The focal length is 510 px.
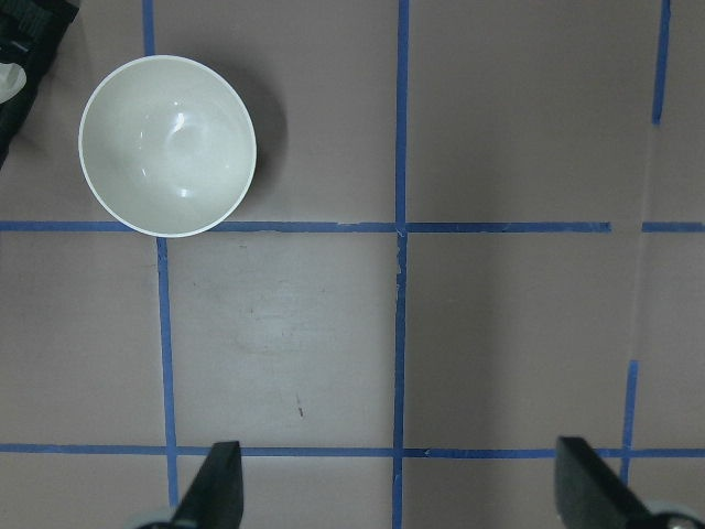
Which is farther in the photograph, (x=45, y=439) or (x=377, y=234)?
(x=45, y=439)

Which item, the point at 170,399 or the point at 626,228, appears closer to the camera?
the point at 626,228

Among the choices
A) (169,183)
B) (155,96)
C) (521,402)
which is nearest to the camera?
(155,96)

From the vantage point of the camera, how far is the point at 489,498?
0.550 meters

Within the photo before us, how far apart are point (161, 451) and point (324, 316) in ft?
0.756

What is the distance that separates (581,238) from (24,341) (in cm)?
57.7

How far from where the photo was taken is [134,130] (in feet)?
1.570

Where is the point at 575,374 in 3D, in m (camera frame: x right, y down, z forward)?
(0.227, 0.111, 0.527)

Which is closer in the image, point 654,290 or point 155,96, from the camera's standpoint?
point 155,96

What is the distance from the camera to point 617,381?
1.733ft

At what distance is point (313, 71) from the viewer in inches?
19.15

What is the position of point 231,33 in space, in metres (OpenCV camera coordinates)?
(-0.117, -0.220, 0.483)

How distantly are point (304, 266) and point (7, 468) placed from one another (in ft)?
1.301

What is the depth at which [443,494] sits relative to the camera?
1.804ft

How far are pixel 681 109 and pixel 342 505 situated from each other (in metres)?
0.527

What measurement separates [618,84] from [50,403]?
65.8 cm

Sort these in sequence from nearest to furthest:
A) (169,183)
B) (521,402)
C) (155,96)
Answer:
(155,96), (169,183), (521,402)

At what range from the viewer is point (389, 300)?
51.9 centimetres

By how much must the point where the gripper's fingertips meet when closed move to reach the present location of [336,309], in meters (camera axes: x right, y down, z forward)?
(-0.032, -0.014, 0.360)

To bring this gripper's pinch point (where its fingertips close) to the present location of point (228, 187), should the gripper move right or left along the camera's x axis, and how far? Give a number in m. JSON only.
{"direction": "left", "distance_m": 0.134}

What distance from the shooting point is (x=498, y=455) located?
54.2 cm

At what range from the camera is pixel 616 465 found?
21.35 inches

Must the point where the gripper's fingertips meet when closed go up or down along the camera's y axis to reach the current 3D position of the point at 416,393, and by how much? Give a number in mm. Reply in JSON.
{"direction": "down", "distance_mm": 75}

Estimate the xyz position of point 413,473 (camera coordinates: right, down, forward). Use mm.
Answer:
(62, 221, 546)

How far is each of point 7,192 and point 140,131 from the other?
15.6cm

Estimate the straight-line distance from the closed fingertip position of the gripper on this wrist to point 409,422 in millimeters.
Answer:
395

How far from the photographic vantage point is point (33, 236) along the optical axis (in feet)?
1.688
